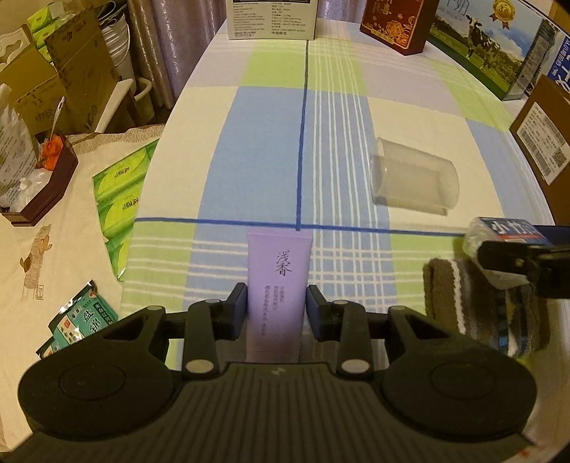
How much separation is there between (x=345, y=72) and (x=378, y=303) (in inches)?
11.05

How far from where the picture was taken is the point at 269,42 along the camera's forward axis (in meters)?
0.33

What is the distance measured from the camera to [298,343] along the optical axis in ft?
0.44

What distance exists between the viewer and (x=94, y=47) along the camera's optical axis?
627mm

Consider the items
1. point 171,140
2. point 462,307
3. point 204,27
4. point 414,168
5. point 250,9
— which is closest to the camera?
point 462,307

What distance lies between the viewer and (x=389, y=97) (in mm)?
275

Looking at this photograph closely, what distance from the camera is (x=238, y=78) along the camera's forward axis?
27.8 centimetres

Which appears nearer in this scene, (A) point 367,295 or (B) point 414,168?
(A) point 367,295

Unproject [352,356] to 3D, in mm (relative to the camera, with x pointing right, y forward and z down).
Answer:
(20, 65, 36)

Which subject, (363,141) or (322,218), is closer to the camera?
(322,218)

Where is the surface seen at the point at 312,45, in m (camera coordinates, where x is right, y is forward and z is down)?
(0.050, 0.329, -0.271)

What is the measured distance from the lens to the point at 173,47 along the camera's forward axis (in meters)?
1.06

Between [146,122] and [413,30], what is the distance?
1310 mm

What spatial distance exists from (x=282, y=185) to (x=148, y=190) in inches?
4.48

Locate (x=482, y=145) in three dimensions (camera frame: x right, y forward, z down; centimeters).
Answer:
(25.3, 24.9, -10.1)

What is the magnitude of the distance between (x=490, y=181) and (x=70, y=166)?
0.89m

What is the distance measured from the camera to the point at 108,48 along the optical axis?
2.430 ft

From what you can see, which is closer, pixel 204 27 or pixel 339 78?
pixel 339 78

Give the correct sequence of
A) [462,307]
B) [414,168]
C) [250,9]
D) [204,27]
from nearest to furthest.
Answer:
[462,307]
[414,168]
[250,9]
[204,27]

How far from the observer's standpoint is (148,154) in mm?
449

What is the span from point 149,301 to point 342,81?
0.31 meters

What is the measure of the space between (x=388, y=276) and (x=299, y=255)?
3.31 inches

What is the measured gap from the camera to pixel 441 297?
15.6 cm
